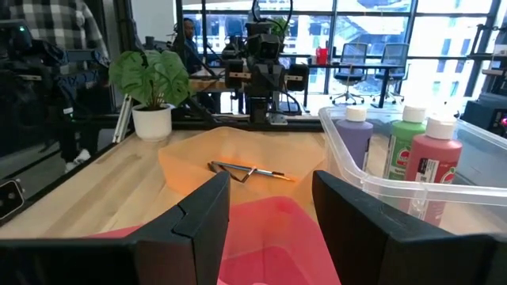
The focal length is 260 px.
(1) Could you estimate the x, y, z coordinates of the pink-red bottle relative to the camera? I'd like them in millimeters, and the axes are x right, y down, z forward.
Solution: (207, 14, 288)
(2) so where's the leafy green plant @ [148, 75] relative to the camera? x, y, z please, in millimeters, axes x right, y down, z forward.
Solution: (-231, -145, 573)
